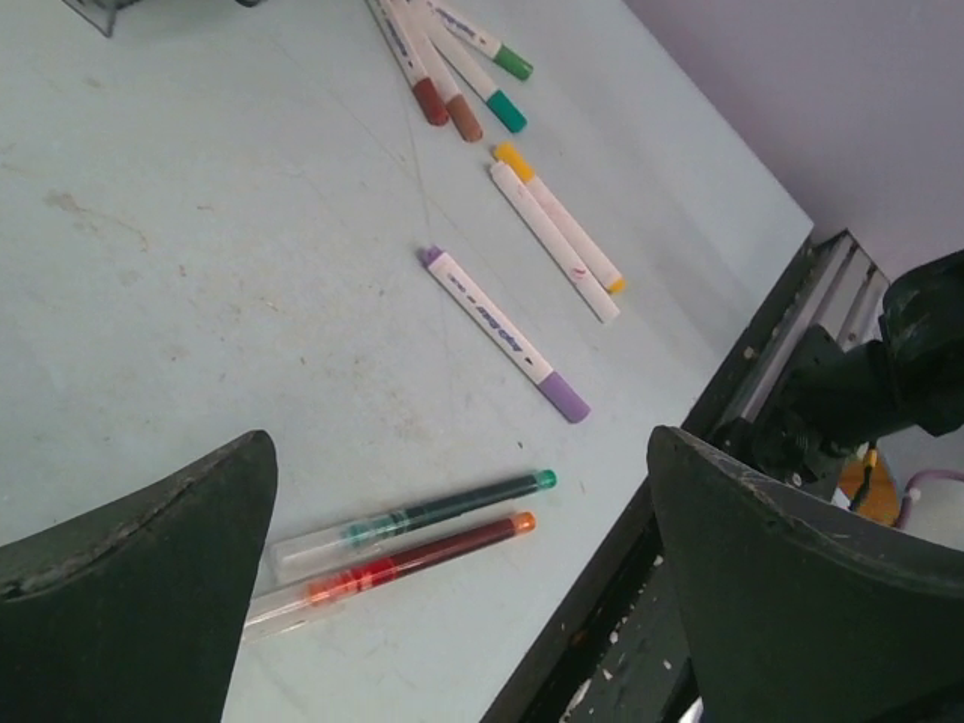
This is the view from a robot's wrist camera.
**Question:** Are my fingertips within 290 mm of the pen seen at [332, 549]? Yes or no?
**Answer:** yes

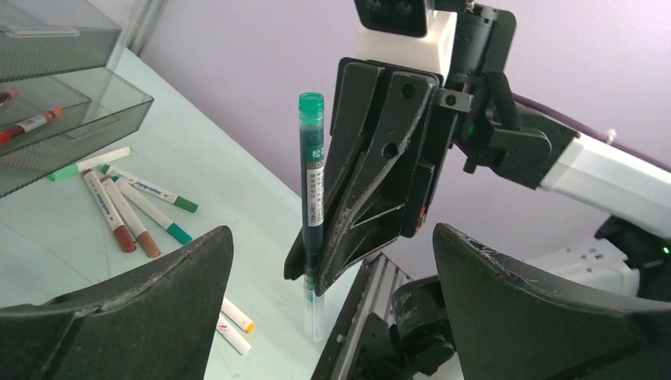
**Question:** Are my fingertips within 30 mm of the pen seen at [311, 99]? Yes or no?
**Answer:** no

